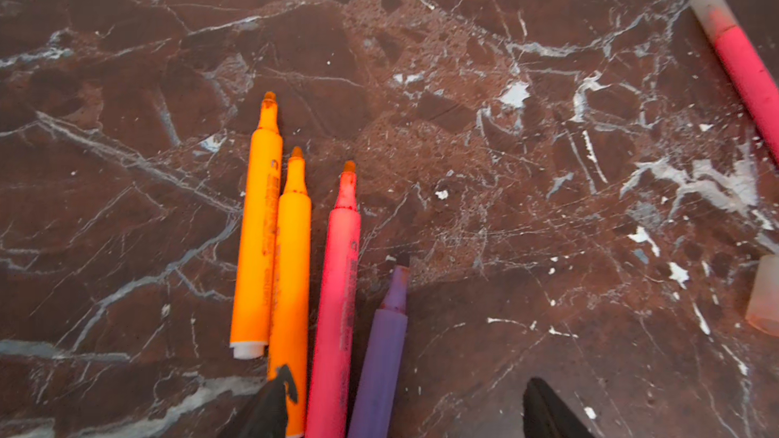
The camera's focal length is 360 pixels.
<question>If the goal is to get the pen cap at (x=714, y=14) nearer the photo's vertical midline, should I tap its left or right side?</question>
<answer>right</answer>
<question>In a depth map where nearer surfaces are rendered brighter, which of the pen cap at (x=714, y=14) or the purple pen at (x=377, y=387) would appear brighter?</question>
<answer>the purple pen</answer>
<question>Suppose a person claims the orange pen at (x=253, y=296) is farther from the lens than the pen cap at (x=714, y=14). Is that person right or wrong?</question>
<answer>wrong</answer>
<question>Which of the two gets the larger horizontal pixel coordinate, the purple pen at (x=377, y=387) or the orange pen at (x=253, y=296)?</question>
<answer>the purple pen</answer>
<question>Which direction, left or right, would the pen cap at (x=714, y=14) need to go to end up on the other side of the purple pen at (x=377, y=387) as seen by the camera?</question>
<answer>left</answer>
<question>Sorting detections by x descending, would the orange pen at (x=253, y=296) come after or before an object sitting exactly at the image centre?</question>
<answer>after</answer>
